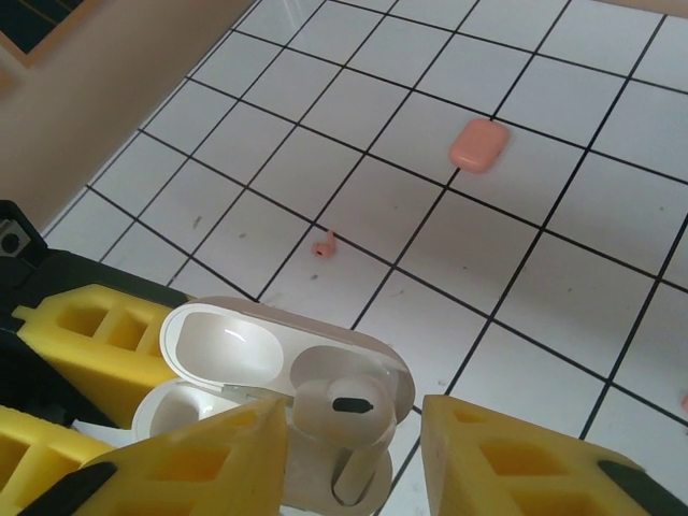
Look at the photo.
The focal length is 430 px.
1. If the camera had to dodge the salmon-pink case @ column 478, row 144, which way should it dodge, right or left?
left
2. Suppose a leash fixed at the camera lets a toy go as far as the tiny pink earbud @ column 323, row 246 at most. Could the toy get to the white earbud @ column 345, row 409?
yes
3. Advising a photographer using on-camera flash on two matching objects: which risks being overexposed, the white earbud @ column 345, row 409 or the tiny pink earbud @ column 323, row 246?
the white earbud
